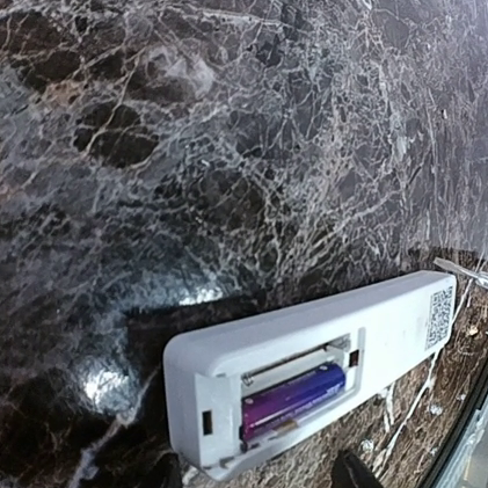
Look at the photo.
**Question:** Sliding a ruler held flat across the picture from its bottom edge upward, which of the QR code or the purple battery at (281, 402) does the ruler reach first?
**Answer:** the purple battery

**Question:** Counting pixel rows from the top of the image, which of the QR code or the purple battery at (281, 402) has the higher row index?
**Answer:** the purple battery

**Question:** Would the QR code need a longer hook than the purple battery at (281, 402) to pull it in to the camera?
**Answer:** yes

**Question:** Say someone nudges the QR code straight toward the middle of the picture. Would it slide right or left?
**Answer:** left

**Question:** Which half, top or bottom, does the QR code occupy after the frame is given a three-quarter turn clockwise?
**Answer:** top

**Question:** If someone denied that the QR code is farther from the camera than the purple battery at (281, 402), would they be wrong or right?
**Answer:** wrong

